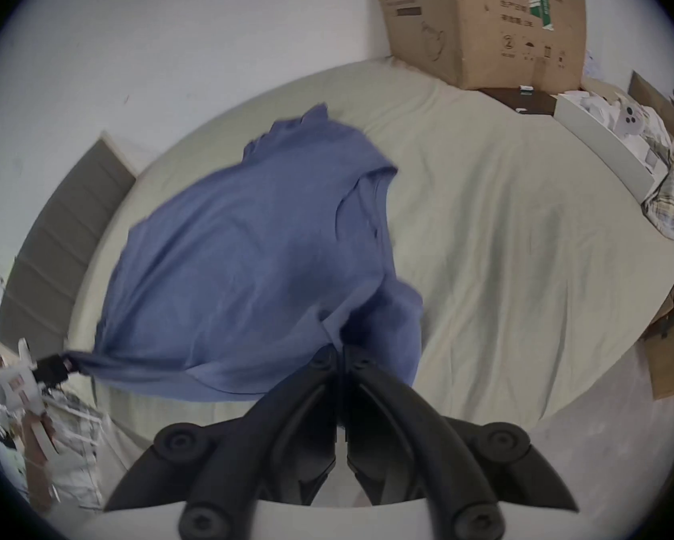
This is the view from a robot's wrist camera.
how far away is the spot at pixel <512, 401> from the camera in this shot
I need it in cm. No need to be exact.

~13 cm

Camera distance of the spot at pixel <401, 69> in cm? No need to be exact.

~53 cm

Tell me how far into the scene the spot at pixel <370, 122> sits, measured from the camera. I need it in cm. No need to be exact.

~37 cm

distance from the spot at pixel <431, 373> to the spot at pixel <512, 401> in cm? No need to be exact.

~8 cm

The spot at pixel <513, 371> further away than the spot at pixel <320, 421>?

Yes

